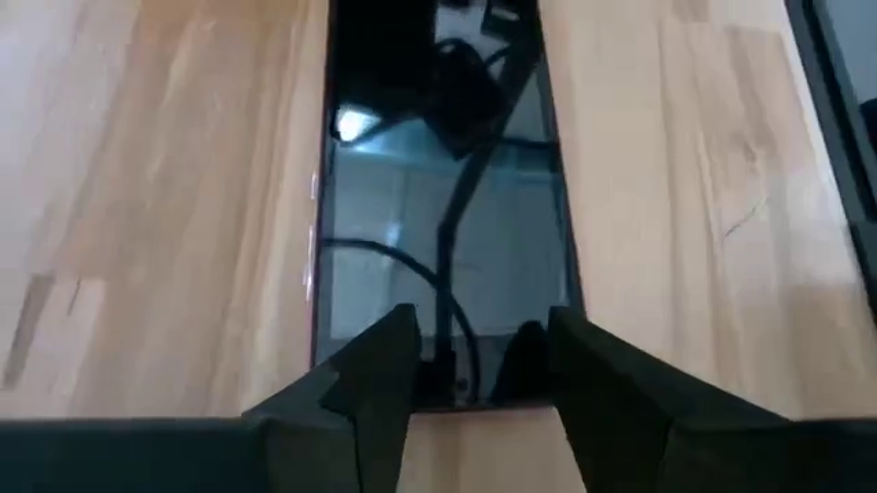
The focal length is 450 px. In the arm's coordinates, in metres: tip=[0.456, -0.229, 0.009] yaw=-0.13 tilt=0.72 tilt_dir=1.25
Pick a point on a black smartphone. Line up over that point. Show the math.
Black smartphone: pixel (446, 226)
Where the gripper would land: (475, 333)
Error right in the image ≈ -0.008 m
Error up in the image ≈ 0.030 m
Image right, in the arm's axes = (cos(yaw), sin(yaw)) = (cos(-0.13), sin(-0.13)) = (0.992, -0.130)
Image up, in the arm's axes = (-sin(yaw), cos(yaw)) = (0.130, 0.992)
Move = error right × image right + error up × image up = -0.008 × (0.992, -0.130) + 0.030 × (0.130, 0.992) = (-0.004, 0.031) m
Goal = tip + move = (0.456, -0.229) + (-0.004, 0.031) = (0.452, -0.198) m
Distance to move = √((-0.004)² + 0.031²) = 0.031 m
Already lined up (within 0.02 m)? 0.031 ≥ 0.02, so no
